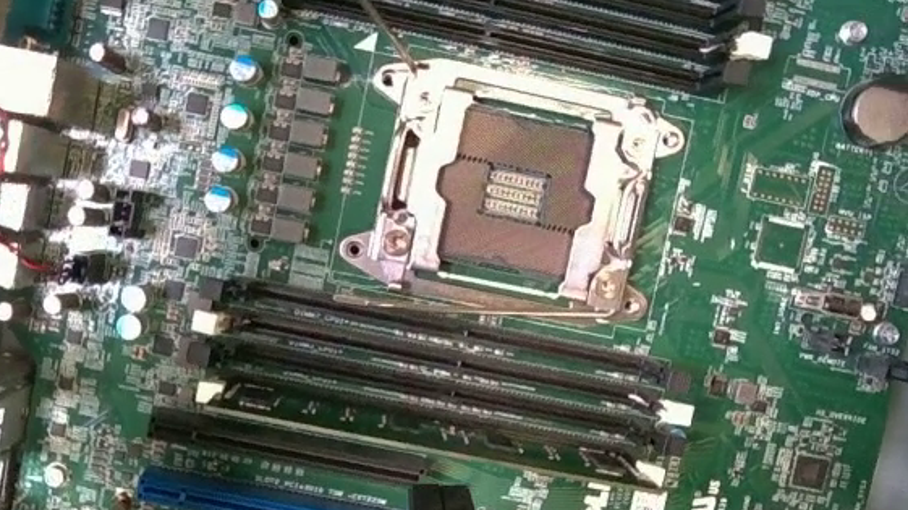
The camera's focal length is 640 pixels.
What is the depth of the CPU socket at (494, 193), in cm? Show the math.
Real size ≈ 8.4 cm
Endpoints: (386, 172), (638, 222)
Size in pixels = √((638 - 386)² + (222 - 172)²) = 257 px
Distance from the camera = focal length · real size / size in pixels = 640 · 8.4 / 257 = 20.9 cm
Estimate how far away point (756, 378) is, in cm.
21.5
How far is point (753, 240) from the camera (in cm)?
21.3
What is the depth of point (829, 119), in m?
0.21
